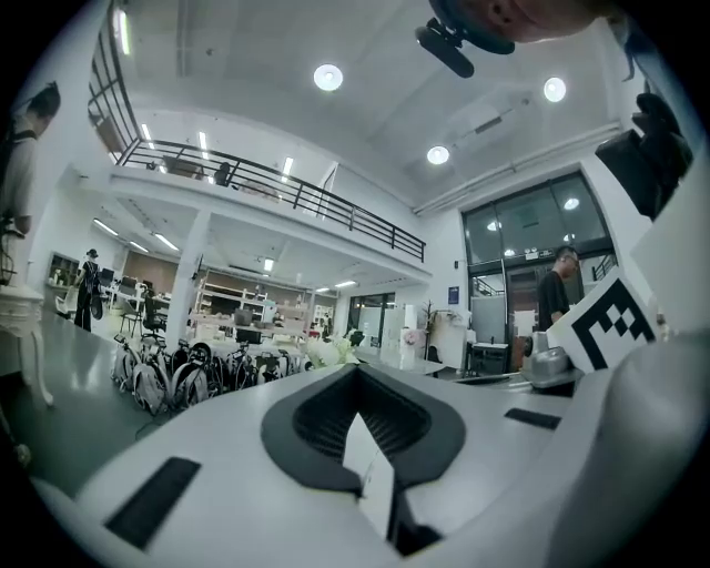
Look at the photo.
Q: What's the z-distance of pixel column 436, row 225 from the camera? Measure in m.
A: 4.554 meters
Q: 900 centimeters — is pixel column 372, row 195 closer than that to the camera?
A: Yep
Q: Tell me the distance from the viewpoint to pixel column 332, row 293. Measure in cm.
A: 688.6 centimeters
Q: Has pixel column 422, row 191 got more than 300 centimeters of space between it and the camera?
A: Yep
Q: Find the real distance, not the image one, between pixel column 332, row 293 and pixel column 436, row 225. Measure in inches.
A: 182.0 inches
